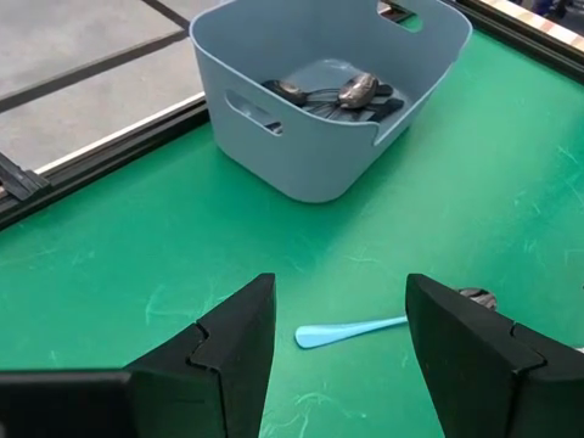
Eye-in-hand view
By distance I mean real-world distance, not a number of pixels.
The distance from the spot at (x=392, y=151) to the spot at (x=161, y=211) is 25.7cm.
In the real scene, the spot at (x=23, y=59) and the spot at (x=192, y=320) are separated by 194.5cm, point to point.
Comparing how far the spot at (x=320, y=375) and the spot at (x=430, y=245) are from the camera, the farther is the spot at (x=430, y=245).
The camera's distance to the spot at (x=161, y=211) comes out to 35.2cm.
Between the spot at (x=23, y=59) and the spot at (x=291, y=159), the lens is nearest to the spot at (x=291, y=159).
